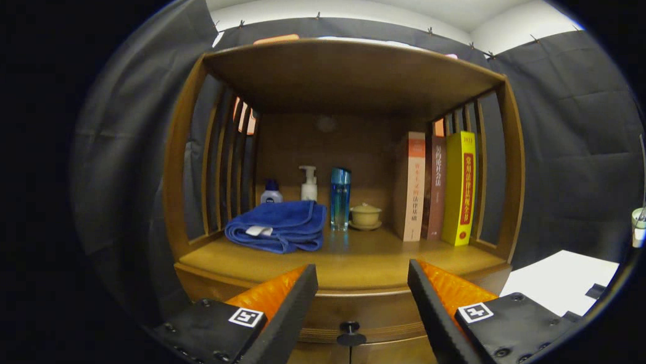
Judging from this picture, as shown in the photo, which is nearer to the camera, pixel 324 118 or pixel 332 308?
pixel 332 308

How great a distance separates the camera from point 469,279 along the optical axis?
195 mm

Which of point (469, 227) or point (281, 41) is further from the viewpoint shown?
point (469, 227)

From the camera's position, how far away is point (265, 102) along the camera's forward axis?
0.484 metres

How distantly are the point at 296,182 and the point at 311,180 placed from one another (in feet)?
0.186

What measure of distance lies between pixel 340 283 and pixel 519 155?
35.2 centimetres

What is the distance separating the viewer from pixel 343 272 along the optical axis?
10.38 inches

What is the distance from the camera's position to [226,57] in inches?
9.99

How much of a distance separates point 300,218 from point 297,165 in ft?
0.800

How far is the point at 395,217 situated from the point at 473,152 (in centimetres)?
27.7

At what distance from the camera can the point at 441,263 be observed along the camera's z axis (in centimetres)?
26.2

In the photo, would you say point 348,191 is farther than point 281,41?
Yes

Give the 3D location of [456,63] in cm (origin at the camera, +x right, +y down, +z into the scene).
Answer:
(20.5, -22.7, 21.9)

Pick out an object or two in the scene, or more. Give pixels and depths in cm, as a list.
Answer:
- saucer [366,228]: 49.3 cm
- folded blue towel [278,225]: 35.7 cm
- countertop [364,261]: 30.4 cm
- blue bottle [340,198]: 51.6 cm
- small dark knob [350,328]: 19.6 cm
- white pump bottle [308,185]: 53.9 cm

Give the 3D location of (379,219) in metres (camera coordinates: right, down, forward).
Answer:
(0.162, 0.123, 0.558)

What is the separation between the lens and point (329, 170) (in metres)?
0.573

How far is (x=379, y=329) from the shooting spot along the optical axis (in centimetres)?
19.9

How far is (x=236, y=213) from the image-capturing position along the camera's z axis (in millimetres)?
474
